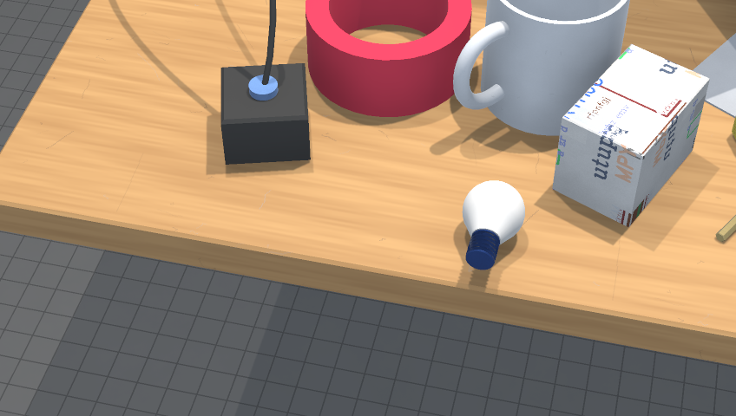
### What's the z-distance of the bulb @ x=490, y=220 from the camera?
1. 76.9 cm
2. 36.5 cm
1

### How much distance separates the camera from the box @ x=628, y=133?
1. 77.0 cm
2. 112.0 cm
1

### Estimate depth: the mug @ x=540, y=58.
1. 81.1 cm
2. 285.4 cm
3. 152.2 cm
4. 535.1 cm
1

### What is the depth value of the spot at pixel x=478, y=11?
1. 93.8 cm
2. 157.8 cm
1

